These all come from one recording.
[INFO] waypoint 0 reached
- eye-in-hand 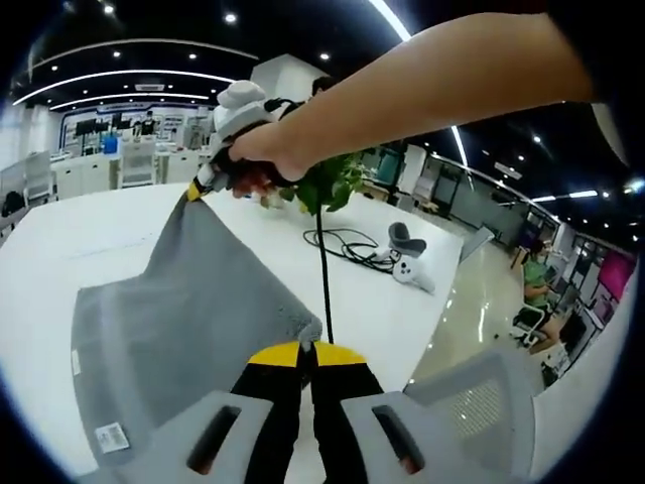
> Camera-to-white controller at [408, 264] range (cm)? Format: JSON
{"answer_cm": 55.2}
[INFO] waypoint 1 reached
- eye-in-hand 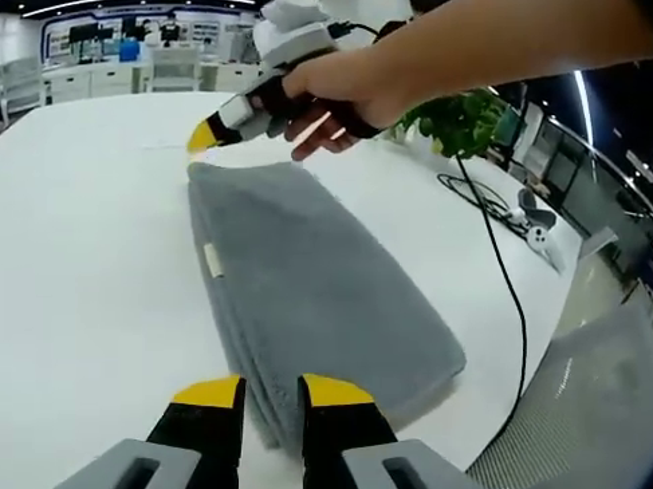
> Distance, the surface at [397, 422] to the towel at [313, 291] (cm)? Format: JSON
{"answer_cm": 13.4}
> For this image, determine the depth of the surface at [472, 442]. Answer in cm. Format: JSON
{"answer_cm": 17.2}
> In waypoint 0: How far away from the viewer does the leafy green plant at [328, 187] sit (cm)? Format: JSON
{"answer_cm": 66.1}
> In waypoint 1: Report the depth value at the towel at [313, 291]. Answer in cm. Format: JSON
{"answer_cm": 24.9}
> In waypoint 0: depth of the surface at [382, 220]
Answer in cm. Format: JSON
{"answer_cm": 113.8}
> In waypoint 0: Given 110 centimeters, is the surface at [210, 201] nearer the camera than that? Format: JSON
{"answer": true}
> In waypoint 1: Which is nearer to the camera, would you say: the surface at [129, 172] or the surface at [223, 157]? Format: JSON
{"answer": "surface at [129, 172]"}
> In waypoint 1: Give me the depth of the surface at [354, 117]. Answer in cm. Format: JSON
{"answer_cm": 23.6}
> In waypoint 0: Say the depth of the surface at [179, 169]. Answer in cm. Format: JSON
{"answer_cm": 211.5}
